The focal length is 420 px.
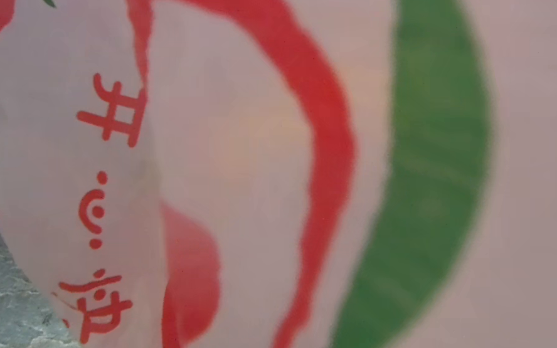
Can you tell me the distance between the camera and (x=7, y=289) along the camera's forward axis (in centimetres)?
15.8

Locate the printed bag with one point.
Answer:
[534,82]

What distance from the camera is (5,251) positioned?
156 millimetres

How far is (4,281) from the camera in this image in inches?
6.19

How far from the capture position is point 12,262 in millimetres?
158
